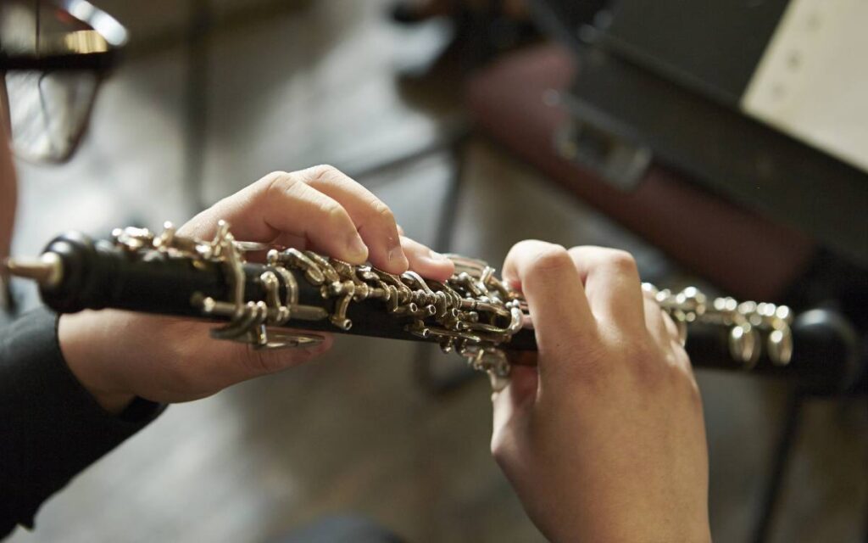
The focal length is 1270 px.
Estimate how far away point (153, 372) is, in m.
0.877
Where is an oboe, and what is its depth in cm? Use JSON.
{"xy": [394, 305], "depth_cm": 83.7}
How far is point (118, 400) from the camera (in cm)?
92.3
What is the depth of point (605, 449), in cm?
88.8
